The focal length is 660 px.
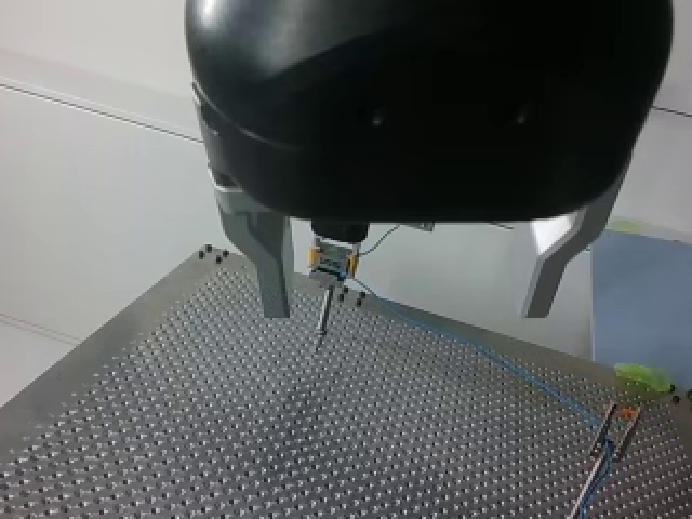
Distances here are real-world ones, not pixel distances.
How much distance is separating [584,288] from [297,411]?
90.1 cm

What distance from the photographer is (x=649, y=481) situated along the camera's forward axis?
0.795 metres

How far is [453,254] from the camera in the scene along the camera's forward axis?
150.7cm

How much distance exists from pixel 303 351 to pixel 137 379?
0.226 meters

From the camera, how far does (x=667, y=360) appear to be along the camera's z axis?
1114 millimetres

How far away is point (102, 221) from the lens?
1.723 metres

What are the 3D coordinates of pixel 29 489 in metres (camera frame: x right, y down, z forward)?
(-0.285, 0.208, 0.592)

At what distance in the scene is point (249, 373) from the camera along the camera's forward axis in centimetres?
82.6

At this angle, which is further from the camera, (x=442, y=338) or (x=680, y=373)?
(x=680, y=373)

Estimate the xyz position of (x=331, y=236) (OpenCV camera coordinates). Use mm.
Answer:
(-18, -29, 829)

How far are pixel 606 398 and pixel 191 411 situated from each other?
1.936 feet

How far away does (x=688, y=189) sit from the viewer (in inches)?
60.85

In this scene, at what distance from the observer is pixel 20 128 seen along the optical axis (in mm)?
1682

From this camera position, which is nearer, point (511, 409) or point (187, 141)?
point (511, 409)

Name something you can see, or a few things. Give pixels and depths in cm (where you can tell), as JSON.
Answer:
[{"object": "cable", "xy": [513, 368]}, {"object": "connector", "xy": [334, 260], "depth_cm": 83.6}, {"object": "clip post", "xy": [610, 431]}]

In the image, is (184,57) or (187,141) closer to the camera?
(187,141)

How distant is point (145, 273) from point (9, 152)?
0.459 meters

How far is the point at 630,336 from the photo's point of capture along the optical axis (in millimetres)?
1163
